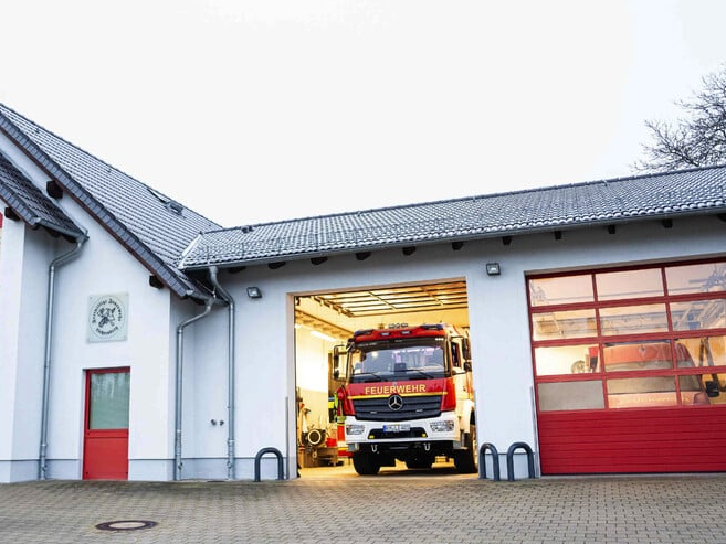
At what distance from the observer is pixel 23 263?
14.3 metres

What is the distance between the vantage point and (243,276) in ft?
51.4

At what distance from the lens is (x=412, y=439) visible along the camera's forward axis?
14374 mm

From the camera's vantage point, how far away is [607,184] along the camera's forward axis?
55.0ft

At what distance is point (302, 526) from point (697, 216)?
8.64 m

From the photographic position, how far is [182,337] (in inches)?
576

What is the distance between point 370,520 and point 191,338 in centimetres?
723

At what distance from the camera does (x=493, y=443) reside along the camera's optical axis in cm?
1372

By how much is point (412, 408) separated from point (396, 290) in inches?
169

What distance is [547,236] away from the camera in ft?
46.4

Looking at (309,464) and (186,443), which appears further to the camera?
(309,464)

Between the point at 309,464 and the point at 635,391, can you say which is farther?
the point at 309,464

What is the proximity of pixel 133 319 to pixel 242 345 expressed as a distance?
2151 mm

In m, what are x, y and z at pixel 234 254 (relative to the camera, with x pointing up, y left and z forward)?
(0.34, 2.50, 15.19)

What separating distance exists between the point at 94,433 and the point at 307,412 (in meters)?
5.86

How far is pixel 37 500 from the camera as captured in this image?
1128 cm

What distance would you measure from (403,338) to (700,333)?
509 centimetres

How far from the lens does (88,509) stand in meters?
10.3

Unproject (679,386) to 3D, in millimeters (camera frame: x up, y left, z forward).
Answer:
(-1881, -5163, 13390)

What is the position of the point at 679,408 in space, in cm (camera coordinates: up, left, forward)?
(-223, -512, 1329)

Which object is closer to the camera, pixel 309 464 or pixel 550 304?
pixel 550 304
